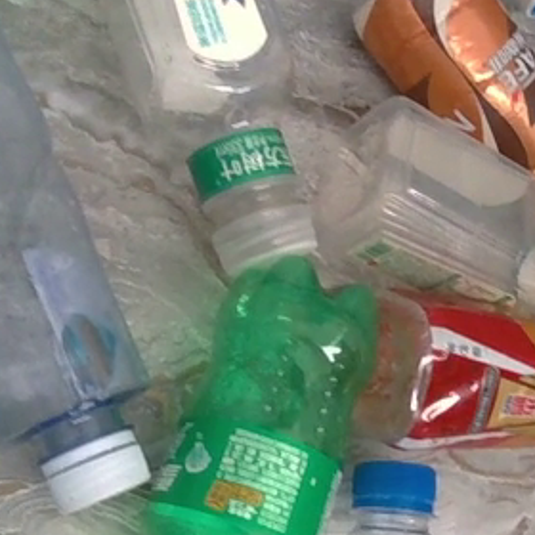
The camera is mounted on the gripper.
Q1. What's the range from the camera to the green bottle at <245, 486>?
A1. ~235 mm

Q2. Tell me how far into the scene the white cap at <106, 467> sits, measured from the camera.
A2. ~237 mm

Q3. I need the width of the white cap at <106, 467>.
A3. ~18 mm

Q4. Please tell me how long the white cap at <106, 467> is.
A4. ~31 mm

